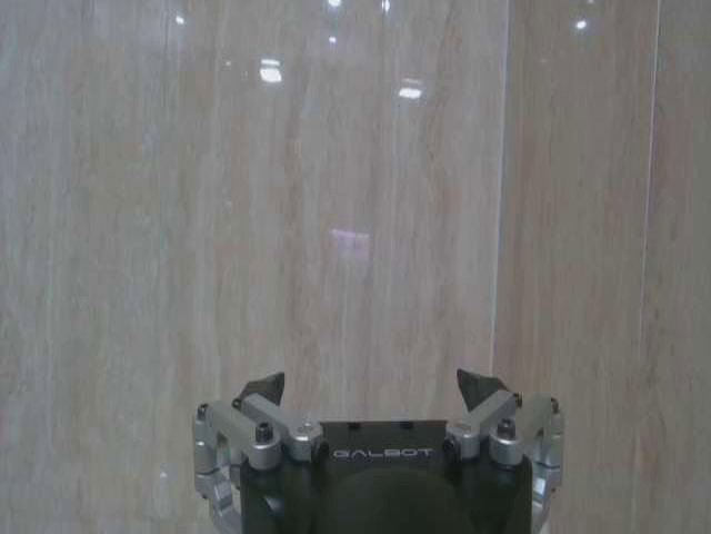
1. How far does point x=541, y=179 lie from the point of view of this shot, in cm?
Roughly 45.3 cm from the viewpoint.
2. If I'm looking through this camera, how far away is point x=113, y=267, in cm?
I'd say 47.9 cm.
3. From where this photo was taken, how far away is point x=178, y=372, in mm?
Estimated at 490 mm.
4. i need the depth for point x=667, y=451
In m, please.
Its depth is about 0.269 m.
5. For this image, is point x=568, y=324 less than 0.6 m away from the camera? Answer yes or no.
Yes
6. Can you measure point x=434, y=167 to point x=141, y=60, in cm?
41.5 cm
